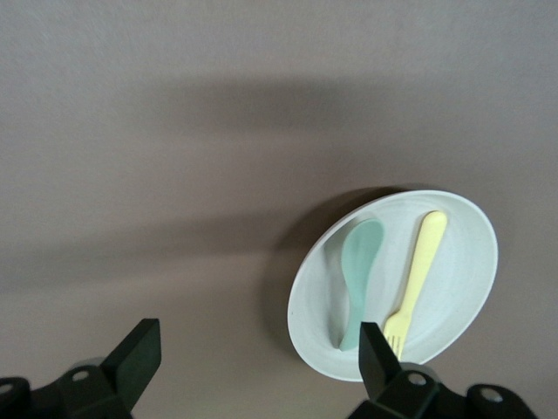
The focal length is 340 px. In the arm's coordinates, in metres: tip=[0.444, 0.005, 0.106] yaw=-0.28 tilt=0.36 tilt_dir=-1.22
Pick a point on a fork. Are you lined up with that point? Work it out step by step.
Fork: pixel (434, 222)
Going straight down, the gripper lands at: (237, 242)
Gap right in the image ≈ 0.168 m
Gap up in the image ≈ 0.002 m
Image right, in the arm's axes = (cos(yaw), sin(yaw)) = (cos(-0.28), sin(-0.28)) = (0.961, -0.276)
Image up, in the arm's axes = (-sin(yaw), cos(yaw)) = (0.276, 0.961)
Move = gap right · image right + gap up · image up = 0.168 · (0.961, -0.276) + 0.002 · (0.276, 0.961) = (0.162, -0.044) m
Goal = tip + move = (0.444, 0.005) + (0.162, -0.044) = (0.606, -0.039) m
Length of the move = √(0.162² + (-0.044)²) = 0.168 m
Lined up (within 0.02 m)? 0.168 ≥ 0.02, so no
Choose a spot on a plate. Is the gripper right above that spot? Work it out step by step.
Plate: pixel (456, 290)
Going straight down, the gripper lands at: (237, 242)
Gap right in the image ≈ 0.209 m
Gap up in the image ≈ -0.077 m
Image right, in the arm's axes = (cos(yaw), sin(yaw)) = (cos(-0.28), sin(-0.28)) = (0.961, -0.276)
Image up, in the arm's axes = (-sin(yaw), cos(yaw)) = (0.276, 0.961)
Move = gap right · image right + gap up · image up = 0.209 · (0.961, -0.276) + (-0.077) · (0.276, 0.961) = (0.180, -0.132) m
Goal = tip + move = (0.444, 0.005) + (0.180, -0.132) = (0.624, -0.127) m
Length of the move = √(0.180² + (-0.132)²) = 0.223 m
Lined up (within 0.02 m)? 0.223 ≥ 0.02, so no
